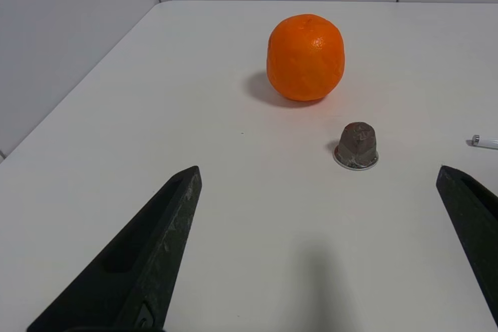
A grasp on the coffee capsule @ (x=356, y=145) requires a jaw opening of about 3.7 cm.
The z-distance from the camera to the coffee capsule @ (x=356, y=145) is 27.5 cm.
